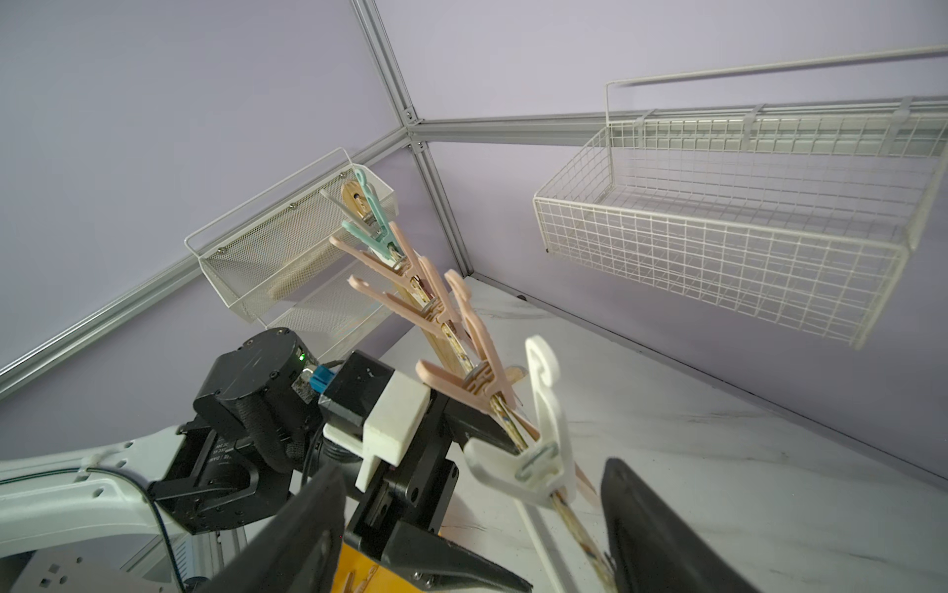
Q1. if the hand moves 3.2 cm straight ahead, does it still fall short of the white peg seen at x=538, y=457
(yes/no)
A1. No

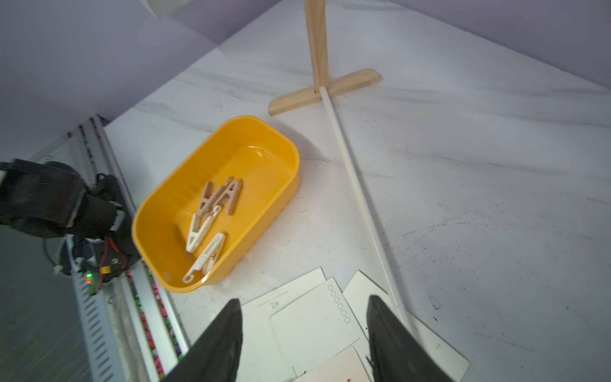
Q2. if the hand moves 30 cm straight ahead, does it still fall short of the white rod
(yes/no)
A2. No

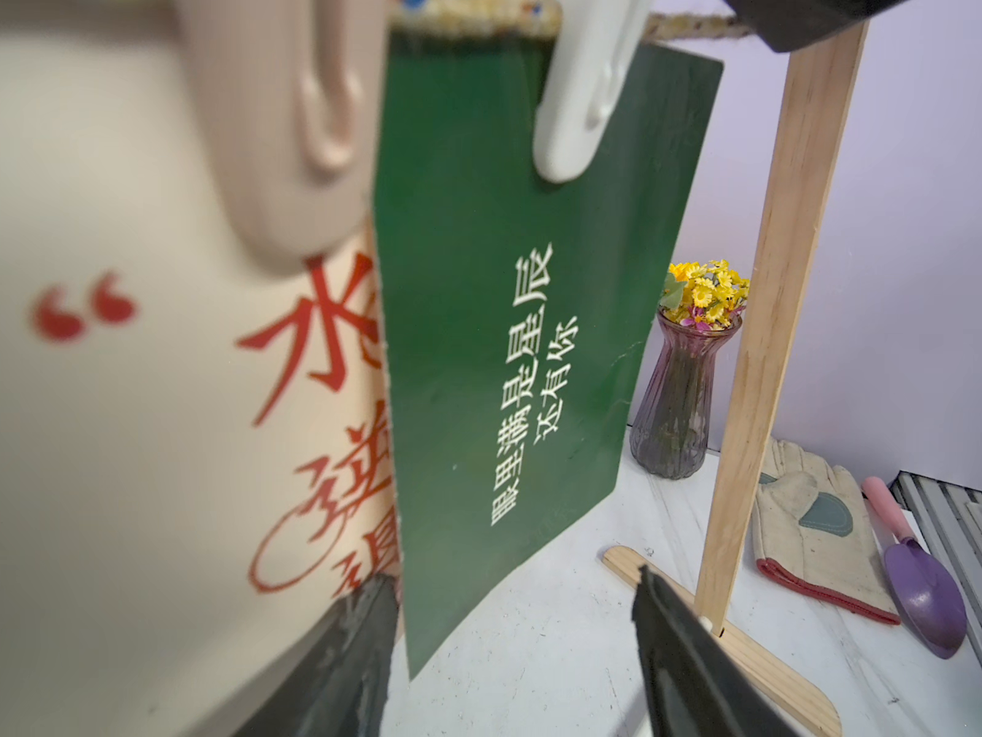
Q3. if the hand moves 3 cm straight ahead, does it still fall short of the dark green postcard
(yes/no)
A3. Yes

